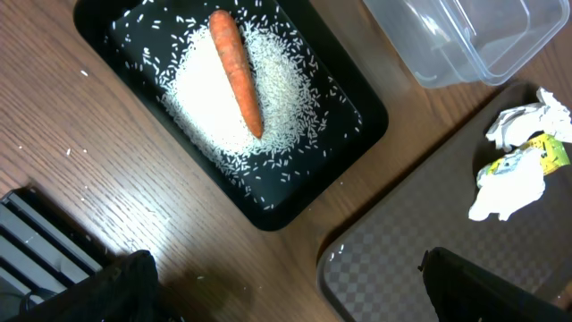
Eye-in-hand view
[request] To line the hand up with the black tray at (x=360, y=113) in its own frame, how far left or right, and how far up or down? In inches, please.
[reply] Right 3.4 inches / down 1.1 inches.
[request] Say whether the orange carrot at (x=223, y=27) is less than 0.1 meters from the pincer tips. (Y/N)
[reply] N.
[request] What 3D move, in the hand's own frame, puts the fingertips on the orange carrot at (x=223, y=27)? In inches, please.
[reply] Left 2.4 inches / up 2.6 inches / forward 9.3 inches.
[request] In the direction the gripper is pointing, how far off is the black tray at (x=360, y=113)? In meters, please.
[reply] 0.262 meters.
